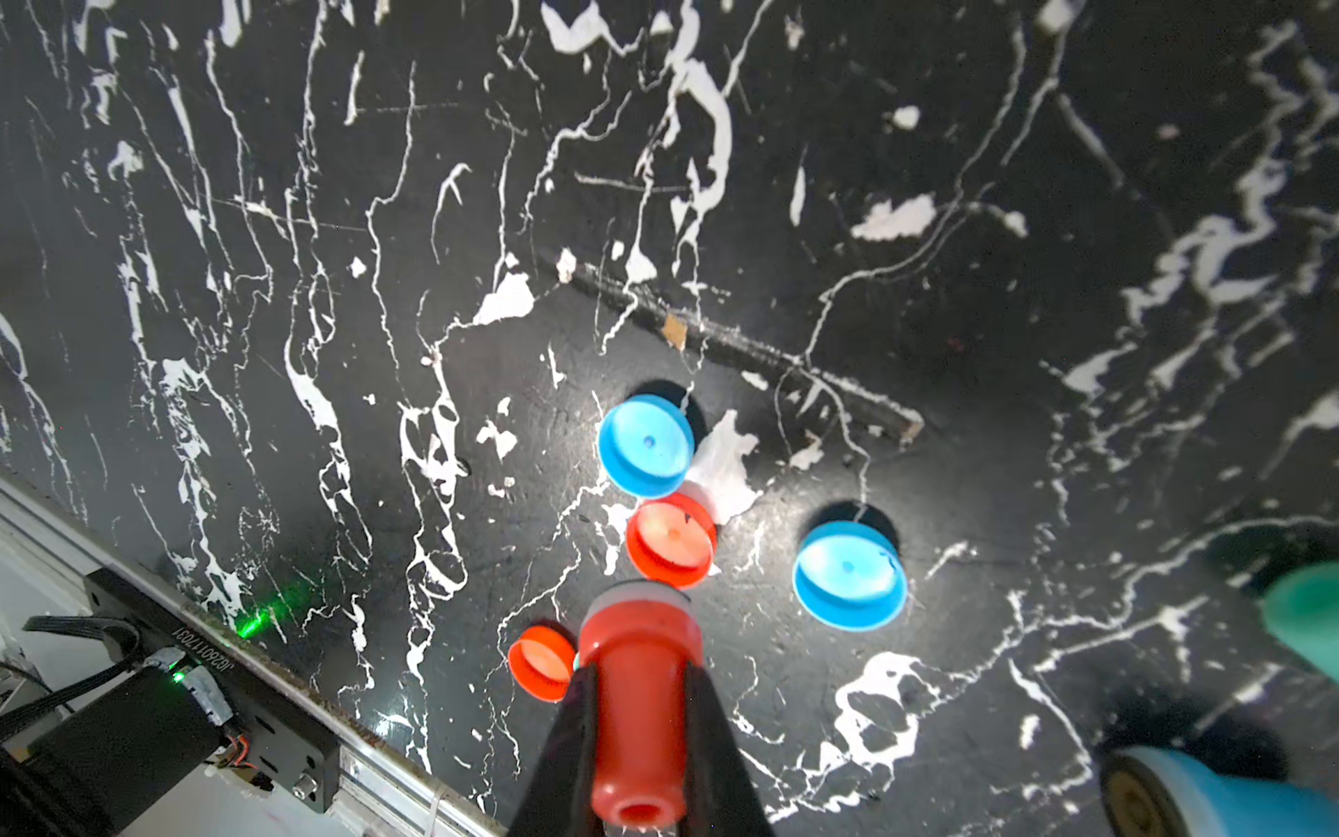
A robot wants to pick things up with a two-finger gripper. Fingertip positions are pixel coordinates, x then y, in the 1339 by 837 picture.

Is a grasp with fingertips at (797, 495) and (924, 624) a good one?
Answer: Yes

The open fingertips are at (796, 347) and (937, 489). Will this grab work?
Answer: No

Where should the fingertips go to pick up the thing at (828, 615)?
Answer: [[753, 564], [956, 575]]

